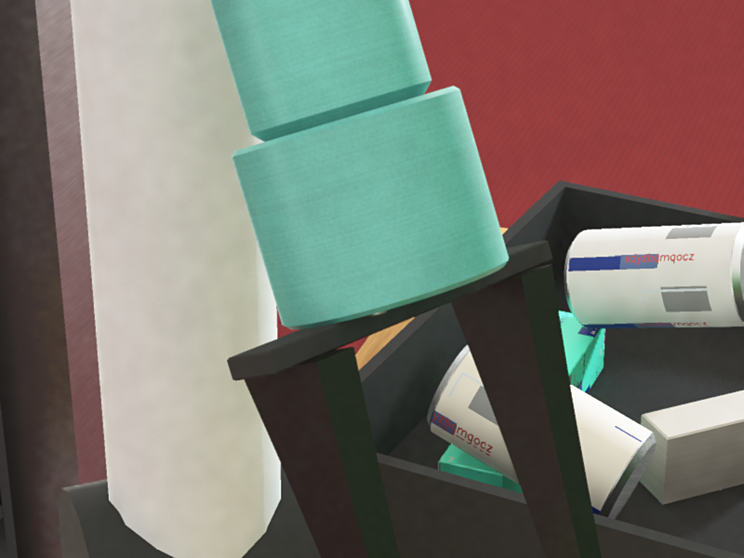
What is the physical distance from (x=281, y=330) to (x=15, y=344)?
1006 millimetres

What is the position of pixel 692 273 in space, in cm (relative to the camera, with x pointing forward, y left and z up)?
(121.3, -20.2, 0.3)

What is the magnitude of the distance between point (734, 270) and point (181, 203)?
1.710 ft

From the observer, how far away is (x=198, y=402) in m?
0.823

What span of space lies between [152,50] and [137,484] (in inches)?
8.27

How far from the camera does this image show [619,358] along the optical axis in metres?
1.334

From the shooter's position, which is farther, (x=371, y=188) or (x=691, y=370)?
(x=691, y=370)

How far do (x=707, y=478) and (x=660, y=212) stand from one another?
26.8cm

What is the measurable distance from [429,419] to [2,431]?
129.5 centimetres

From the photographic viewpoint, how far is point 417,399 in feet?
4.099

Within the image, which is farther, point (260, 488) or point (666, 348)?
point (666, 348)

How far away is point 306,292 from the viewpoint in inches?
19.06

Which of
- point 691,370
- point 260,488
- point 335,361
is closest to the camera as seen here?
point 335,361

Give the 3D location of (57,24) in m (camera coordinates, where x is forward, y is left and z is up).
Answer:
(2.145, 0.351, 0.284)

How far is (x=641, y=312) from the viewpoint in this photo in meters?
1.241

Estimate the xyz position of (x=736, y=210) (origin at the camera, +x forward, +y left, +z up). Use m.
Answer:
(3.690, -0.699, 0.131)

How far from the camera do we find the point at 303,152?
475 mm

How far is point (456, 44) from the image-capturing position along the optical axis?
4501 mm

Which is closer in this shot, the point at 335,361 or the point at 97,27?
the point at 335,361

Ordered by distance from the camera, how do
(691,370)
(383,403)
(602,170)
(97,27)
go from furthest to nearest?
(602,170)
(691,370)
(383,403)
(97,27)

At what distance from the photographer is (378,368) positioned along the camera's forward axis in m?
1.185

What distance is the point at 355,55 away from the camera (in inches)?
18.82

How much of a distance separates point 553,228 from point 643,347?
0.121 metres
